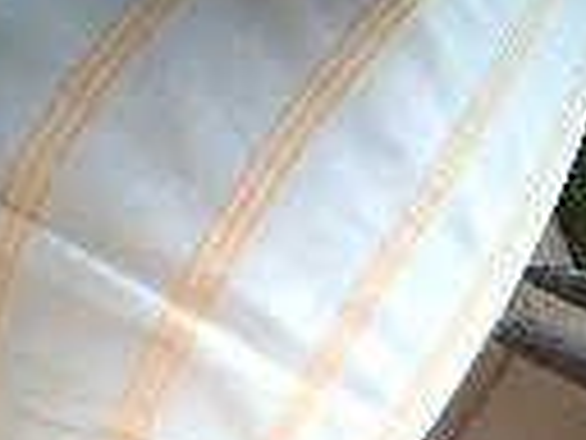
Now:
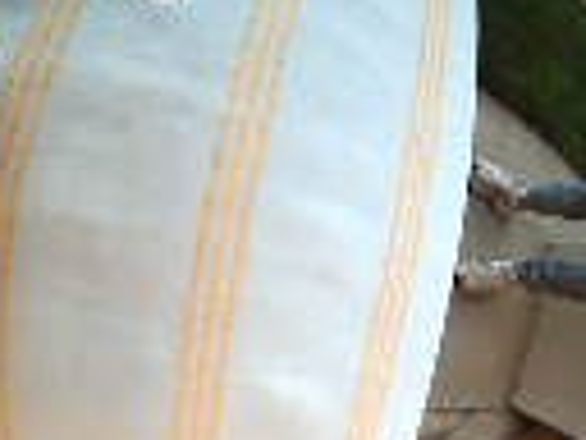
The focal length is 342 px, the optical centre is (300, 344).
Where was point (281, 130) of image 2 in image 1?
[519, 78]
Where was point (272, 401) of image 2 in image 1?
[470, 207]
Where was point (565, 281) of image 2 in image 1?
[539, 347]
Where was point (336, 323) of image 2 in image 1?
[507, 188]
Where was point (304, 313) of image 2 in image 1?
[499, 170]
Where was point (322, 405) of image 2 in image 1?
[485, 233]
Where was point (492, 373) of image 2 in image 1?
[445, 412]
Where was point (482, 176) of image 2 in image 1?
hidden
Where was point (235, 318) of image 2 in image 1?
[476, 145]
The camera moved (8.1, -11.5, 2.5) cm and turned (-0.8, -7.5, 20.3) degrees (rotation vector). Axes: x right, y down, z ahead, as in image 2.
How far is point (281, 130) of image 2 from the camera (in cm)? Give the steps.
Same point in image 1: (519, 78)
Lens distortion: too large to triangulate
Estimated depth: about 9.1 cm
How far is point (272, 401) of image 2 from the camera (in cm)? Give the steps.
Same point in image 1: (470, 207)
Lens distortion: too large to triangulate
Estimated depth: about 11.2 cm
